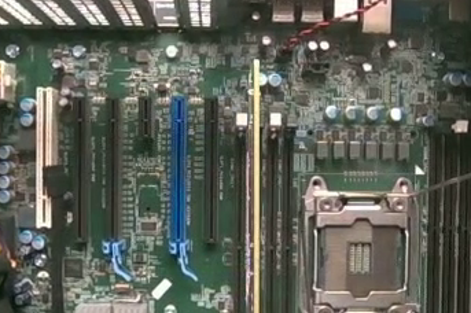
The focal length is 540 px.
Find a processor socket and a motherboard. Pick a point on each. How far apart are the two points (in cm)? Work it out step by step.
Processor socket: at (359, 249), depth ≈ 34.4 cm
Motherboard: at (361, 136), depth ≈ 34.5 cm
Offset in the image plane ≈ 7.2 cm
Depth offset = 34.5 - 34.4 = 0.1 cm
Straight-line distance = √(offset in the image plane² + depth offset²) = √(7.2² + 0.1²) = 7.2 cm
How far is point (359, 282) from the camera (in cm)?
34.4
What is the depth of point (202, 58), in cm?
34.3
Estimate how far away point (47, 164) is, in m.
0.33
